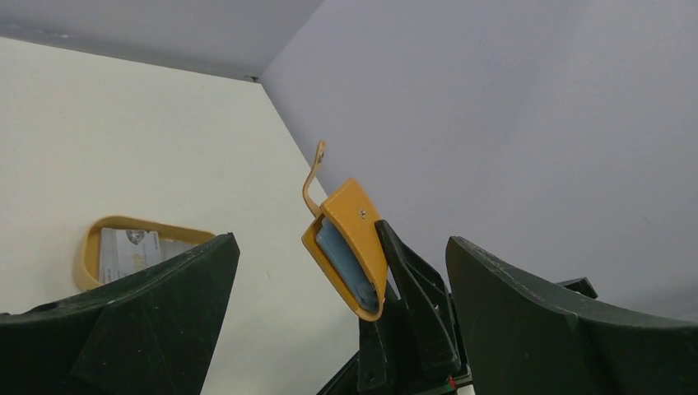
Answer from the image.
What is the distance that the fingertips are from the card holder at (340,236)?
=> roughly 8cm
